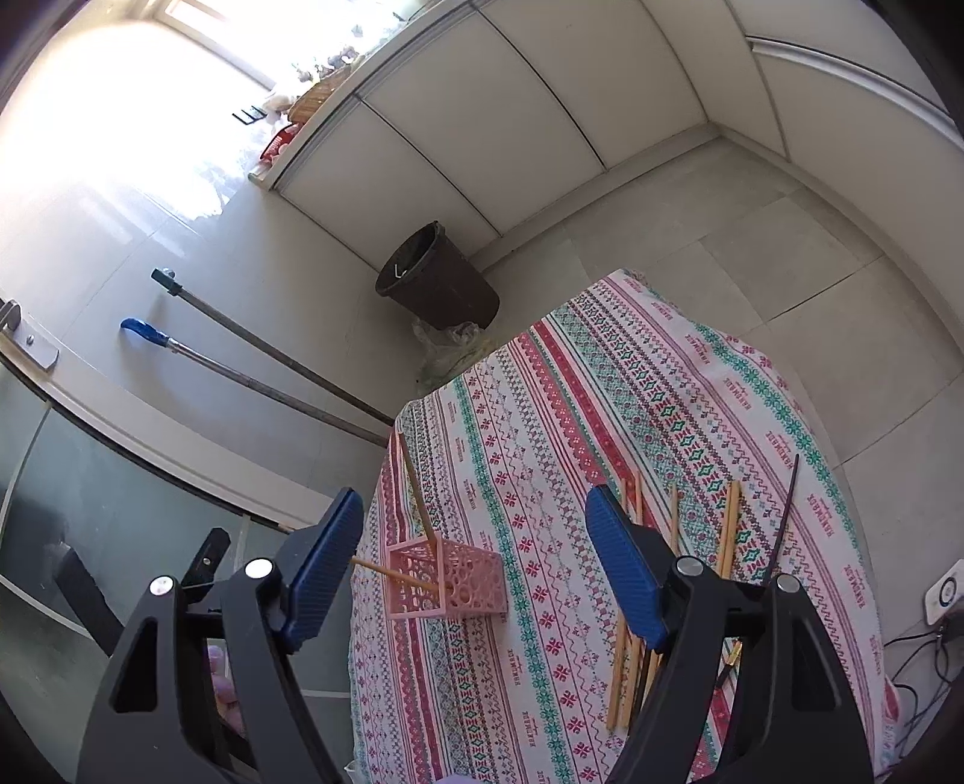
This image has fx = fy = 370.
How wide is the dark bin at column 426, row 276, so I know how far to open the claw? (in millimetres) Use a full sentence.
The width across the dark bin at column 426, row 276 works out to 211 millimetres.
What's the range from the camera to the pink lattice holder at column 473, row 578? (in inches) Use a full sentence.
The distance from the camera to the pink lattice holder at column 473, row 578 is 12.9 inches.
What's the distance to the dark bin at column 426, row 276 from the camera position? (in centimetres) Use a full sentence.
The dark bin at column 426, row 276 sits 91.1 centimetres from the camera.
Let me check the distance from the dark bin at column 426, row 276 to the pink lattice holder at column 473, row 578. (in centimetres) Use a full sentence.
A straight line from the dark bin at column 426, row 276 to the pink lattice holder at column 473, row 578 would be 76.9 centimetres long.
